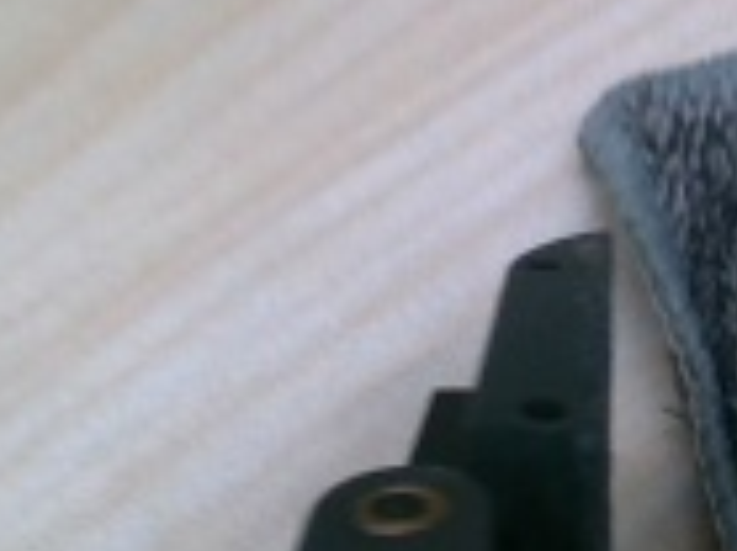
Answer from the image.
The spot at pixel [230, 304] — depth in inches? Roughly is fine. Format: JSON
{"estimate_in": 6}
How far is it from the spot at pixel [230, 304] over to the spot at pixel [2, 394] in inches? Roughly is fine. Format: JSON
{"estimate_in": 1}
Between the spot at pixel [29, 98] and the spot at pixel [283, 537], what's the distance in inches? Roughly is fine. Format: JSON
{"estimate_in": 3}
